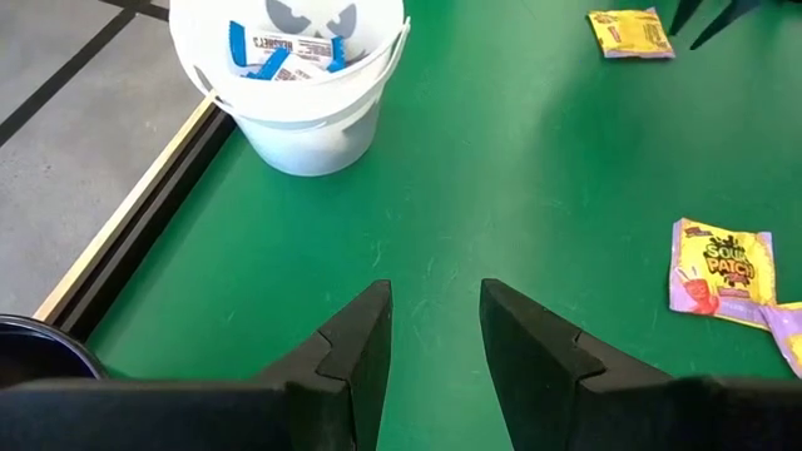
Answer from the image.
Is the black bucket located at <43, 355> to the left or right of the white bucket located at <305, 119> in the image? Left.
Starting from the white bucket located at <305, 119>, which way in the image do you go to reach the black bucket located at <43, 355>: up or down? Down.
